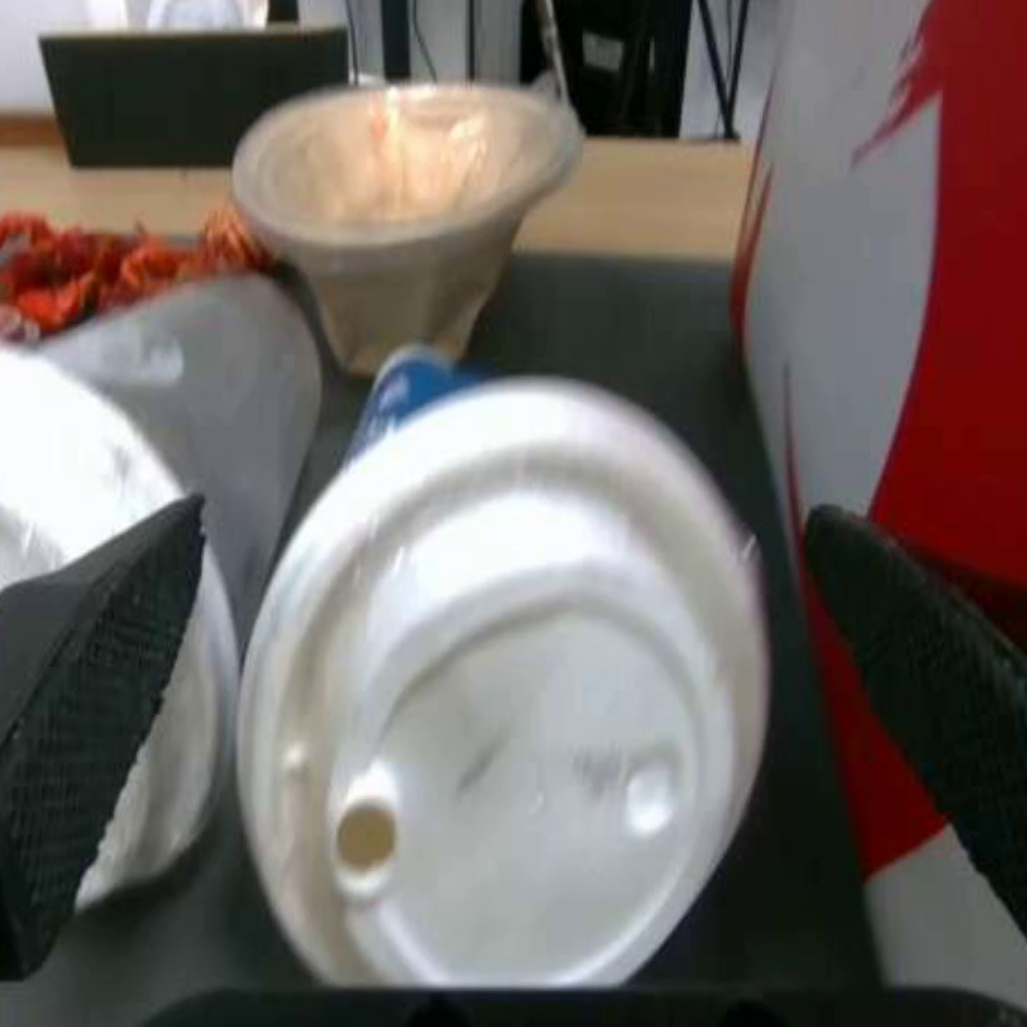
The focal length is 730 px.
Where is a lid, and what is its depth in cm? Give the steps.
Pixel: (506, 682)
Edges: (243, 682), (767, 682)
Apparent span = 767 - 243 = 524 px
True span ≈ 9.0 cm
Depth = focal length · true span / apparent span = 730 · 9.0 / 524 = 12.5 cm
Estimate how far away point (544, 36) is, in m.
2.19
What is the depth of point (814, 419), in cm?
18.3
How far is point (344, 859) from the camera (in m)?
0.12
